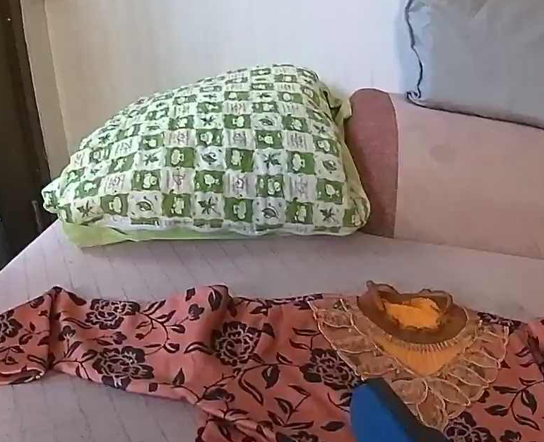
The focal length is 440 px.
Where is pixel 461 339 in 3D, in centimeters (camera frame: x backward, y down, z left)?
(-51.5, 14.4, -25.6)

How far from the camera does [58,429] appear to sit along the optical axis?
35.8 centimetres

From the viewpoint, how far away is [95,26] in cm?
104.7

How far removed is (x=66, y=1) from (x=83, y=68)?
21.3cm

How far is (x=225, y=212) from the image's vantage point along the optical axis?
26.17 inches

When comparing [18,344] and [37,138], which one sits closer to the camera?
[18,344]

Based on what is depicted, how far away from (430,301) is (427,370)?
0.409 ft

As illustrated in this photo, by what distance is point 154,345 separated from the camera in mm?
481

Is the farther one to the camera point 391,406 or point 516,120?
point 516,120

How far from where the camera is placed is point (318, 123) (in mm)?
736

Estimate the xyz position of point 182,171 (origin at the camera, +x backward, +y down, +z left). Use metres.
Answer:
(-0.656, -0.076, 0.136)

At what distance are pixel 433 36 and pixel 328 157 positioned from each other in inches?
16.04

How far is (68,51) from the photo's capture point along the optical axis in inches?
43.04

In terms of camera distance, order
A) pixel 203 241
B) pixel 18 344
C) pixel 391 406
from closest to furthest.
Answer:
pixel 391 406, pixel 18 344, pixel 203 241

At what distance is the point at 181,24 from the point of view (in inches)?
39.84

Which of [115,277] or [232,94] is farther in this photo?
[232,94]

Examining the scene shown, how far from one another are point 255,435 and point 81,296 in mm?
338

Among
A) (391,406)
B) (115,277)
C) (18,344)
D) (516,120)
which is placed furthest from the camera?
(516,120)

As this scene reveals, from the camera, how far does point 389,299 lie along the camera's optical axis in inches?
22.80

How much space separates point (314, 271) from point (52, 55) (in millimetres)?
1011

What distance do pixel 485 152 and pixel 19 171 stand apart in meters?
1.163

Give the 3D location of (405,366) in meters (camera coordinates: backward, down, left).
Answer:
(-0.476, 0.165, -0.165)

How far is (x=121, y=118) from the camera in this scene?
29.93 inches
